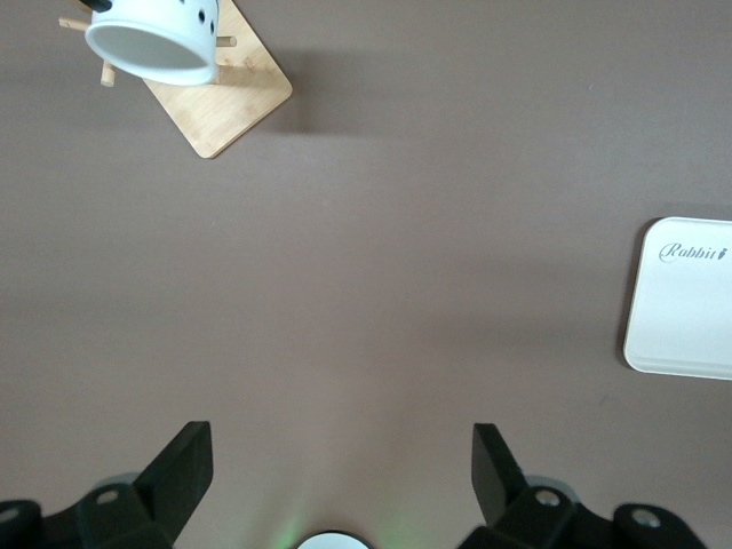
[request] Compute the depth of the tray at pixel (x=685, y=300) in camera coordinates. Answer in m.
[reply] 0.614 m
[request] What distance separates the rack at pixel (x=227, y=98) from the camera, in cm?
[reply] 59.5 cm
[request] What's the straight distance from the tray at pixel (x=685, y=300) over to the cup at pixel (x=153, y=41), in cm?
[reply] 69.8 cm
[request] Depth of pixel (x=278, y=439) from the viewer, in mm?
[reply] 692 mm
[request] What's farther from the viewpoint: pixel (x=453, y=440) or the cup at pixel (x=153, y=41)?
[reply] Pixel (x=453, y=440)
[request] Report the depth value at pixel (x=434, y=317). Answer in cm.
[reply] 64.3 cm
